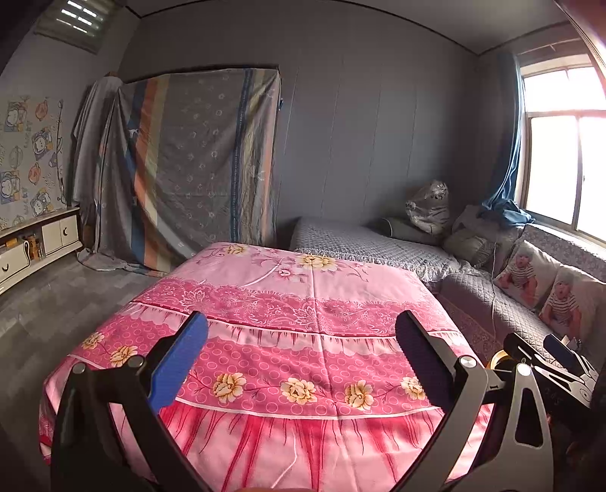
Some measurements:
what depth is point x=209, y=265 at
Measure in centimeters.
about 59.7 centimeters
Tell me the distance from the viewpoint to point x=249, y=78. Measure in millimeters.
about 1304 millimeters
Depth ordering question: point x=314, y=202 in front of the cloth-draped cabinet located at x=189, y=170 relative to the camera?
no
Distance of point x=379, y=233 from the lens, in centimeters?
about 197.7 centimeters
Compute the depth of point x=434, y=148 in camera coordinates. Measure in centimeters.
about 195.4 centimeters
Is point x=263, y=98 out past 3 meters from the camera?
no
